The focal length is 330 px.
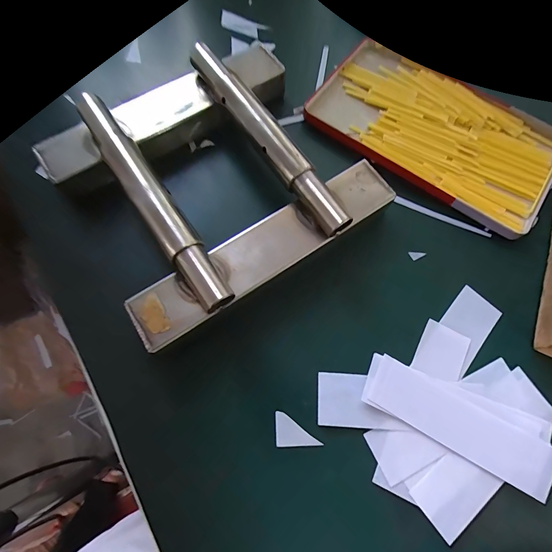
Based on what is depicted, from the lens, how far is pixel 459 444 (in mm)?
211

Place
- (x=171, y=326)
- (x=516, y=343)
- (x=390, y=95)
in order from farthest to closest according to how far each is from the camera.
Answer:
(x=390, y=95) > (x=516, y=343) > (x=171, y=326)

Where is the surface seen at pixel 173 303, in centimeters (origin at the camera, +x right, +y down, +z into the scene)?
(-6.4, 1.7, 20.6)

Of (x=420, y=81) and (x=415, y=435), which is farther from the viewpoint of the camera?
(x=420, y=81)

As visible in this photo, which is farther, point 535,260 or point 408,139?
point 408,139

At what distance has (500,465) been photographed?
204mm

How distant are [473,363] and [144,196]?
0.805 ft

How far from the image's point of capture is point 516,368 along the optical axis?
225 millimetres

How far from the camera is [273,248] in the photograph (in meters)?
0.218

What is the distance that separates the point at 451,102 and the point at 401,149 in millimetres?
67

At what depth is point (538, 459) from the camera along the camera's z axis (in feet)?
0.661

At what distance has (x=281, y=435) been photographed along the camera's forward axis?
0.690 ft

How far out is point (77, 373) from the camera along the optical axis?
642mm

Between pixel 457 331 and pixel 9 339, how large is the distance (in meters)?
0.781

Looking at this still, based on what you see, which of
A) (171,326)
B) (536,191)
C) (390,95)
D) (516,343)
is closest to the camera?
(171,326)

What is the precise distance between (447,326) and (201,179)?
0.216 m

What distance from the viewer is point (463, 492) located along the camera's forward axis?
0.201 metres

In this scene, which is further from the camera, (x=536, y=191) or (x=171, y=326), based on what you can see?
(x=536, y=191)

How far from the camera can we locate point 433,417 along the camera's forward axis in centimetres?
21.5

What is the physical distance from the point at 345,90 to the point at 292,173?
0.447 feet

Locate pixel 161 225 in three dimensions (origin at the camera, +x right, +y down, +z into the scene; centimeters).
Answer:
(-7.1, -3.1, 20.4)

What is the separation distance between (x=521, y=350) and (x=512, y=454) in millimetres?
68

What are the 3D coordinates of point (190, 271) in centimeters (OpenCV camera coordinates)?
(-5.2, -0.3, 19.9)
